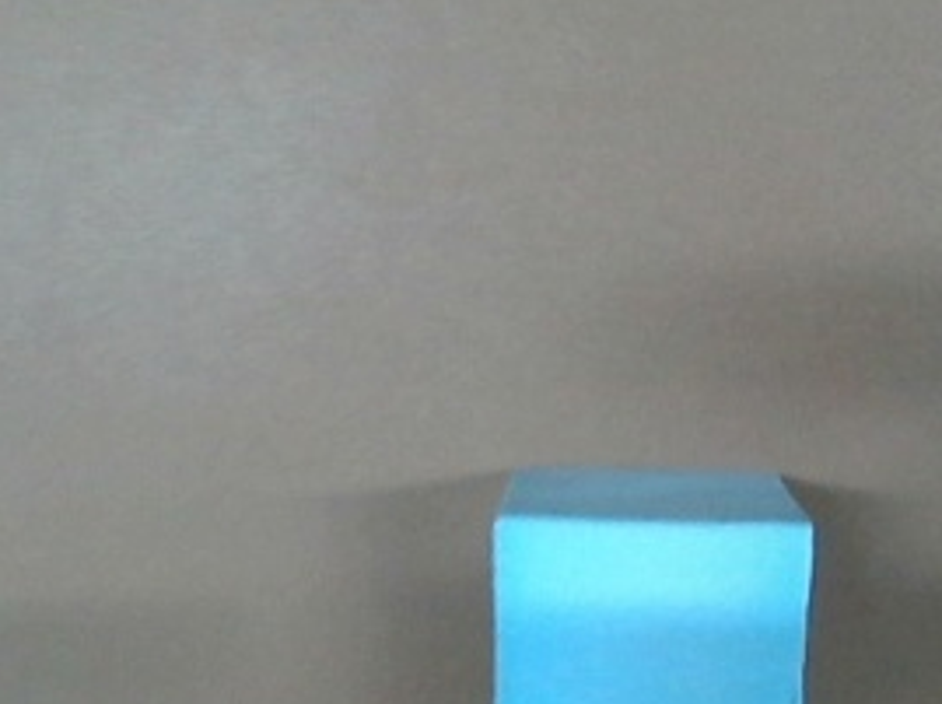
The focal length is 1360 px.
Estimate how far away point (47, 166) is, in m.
0.308
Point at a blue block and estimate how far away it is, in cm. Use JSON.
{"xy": [649, 646], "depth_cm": 25.4}
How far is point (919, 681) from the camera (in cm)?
31.1
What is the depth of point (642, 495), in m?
0.278
